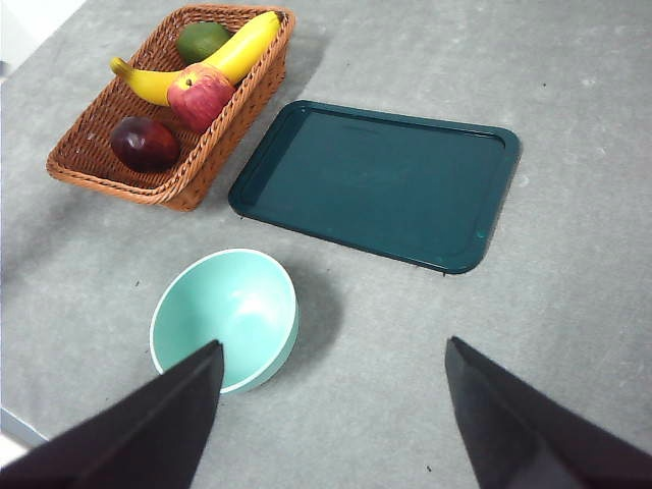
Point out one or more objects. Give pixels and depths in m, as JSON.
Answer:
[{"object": "dark tray", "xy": [376, 184], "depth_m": 0.454}, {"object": "plum", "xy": [144, 142], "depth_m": 0.486}]

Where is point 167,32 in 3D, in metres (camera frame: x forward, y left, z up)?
(0.588, 0.212, 0.269)

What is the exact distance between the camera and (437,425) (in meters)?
0.33

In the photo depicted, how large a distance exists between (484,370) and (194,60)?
1.900 feet

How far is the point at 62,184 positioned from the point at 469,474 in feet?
1.82

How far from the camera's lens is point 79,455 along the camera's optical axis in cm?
7.2

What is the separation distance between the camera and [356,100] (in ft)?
1.73

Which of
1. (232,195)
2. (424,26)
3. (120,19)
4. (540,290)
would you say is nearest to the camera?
(540,290)

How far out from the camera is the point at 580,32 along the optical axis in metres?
0.50

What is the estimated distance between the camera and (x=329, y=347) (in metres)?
0.38

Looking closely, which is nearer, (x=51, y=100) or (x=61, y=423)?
(x=61, y=423)

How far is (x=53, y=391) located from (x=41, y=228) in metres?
0.21

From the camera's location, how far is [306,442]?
34.7cm

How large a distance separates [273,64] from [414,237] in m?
0.28

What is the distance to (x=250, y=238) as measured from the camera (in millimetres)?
462

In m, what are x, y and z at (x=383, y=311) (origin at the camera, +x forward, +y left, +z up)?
(0.387, -0.042, -0.057)

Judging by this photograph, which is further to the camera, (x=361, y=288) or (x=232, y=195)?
(x=232, y=195)

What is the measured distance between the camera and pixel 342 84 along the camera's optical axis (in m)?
0.55
